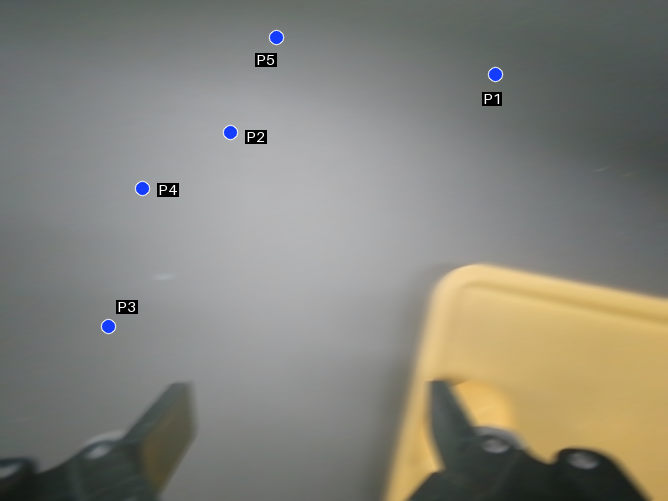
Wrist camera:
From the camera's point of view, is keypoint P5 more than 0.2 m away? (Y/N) Y.
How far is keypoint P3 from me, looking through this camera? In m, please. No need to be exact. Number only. 0.39
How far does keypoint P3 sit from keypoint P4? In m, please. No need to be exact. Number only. 0.14
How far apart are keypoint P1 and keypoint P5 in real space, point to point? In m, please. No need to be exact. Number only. 0.20
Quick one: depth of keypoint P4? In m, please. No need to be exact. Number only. 0.38
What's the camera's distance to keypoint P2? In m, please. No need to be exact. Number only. 0.37
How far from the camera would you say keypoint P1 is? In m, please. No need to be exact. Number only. 0.35
